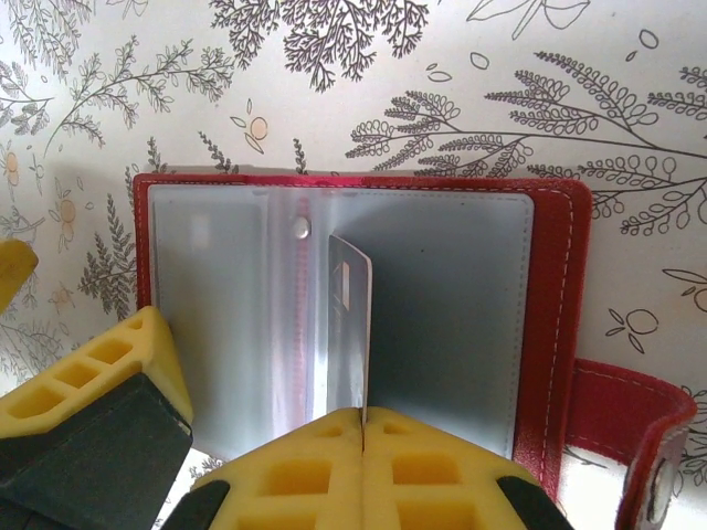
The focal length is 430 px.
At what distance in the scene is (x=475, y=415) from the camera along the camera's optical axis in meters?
0.110

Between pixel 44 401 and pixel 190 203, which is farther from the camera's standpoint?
pixel 190 203

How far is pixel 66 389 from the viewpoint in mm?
112

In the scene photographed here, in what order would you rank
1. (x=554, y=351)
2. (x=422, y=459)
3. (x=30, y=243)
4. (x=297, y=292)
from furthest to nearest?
(x=30, y=243), (x=297, y=292), (x=554, y=351), (x=422, y=459)

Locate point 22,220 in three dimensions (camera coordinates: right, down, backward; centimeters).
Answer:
(-17.9, -2.4, -22.9)

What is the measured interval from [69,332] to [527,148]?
0.228 metres

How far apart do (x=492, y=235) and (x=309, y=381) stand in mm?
72

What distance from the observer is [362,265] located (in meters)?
0.098

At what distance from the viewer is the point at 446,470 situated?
7.1 cm

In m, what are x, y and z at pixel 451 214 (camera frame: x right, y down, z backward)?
(0.024, -0.012, -0.108)

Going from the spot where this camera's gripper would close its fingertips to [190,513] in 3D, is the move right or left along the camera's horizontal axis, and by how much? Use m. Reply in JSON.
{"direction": "left", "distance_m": 0.023}

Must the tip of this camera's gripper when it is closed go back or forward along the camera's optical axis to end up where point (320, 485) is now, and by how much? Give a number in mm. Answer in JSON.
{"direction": "back", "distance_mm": 21}

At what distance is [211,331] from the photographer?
6.05 inches

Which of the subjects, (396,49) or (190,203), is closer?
(396,49)

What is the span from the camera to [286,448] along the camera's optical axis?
7.3cm

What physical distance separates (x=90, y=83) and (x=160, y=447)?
0.512ft

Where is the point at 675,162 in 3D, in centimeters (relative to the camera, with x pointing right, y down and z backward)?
(6.6, -2.1, -8.8)

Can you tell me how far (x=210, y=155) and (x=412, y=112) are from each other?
3.05 inches

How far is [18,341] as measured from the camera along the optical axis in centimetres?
24.7

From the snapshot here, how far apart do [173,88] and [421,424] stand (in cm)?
14.7

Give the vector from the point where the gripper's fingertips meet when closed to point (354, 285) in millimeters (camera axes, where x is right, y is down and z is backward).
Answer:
(-2, -31, -12)

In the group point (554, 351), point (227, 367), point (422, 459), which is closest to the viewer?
point (422, 459)

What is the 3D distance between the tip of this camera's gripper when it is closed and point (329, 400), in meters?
0.039

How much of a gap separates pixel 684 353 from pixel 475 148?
65 mm

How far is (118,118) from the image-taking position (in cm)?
17.8

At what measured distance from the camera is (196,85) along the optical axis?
153mm

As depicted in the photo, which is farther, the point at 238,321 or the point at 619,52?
the point at 238,321
